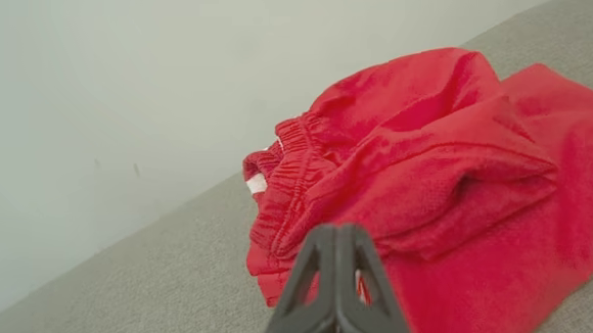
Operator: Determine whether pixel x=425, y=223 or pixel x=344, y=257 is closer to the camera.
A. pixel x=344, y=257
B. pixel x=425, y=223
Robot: A. pixel x=344, y=257
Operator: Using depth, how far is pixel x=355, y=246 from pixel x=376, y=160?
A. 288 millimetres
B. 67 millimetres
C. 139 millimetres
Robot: C. 139 millimetres
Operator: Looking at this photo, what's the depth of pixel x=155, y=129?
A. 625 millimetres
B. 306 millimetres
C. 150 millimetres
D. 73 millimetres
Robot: A. 625 millimetres
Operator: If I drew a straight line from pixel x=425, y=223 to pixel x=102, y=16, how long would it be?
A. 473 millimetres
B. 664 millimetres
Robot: A. 473 millimetres
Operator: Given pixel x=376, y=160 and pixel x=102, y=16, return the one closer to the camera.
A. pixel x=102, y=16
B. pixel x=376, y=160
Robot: B. pixel x=376, y=160
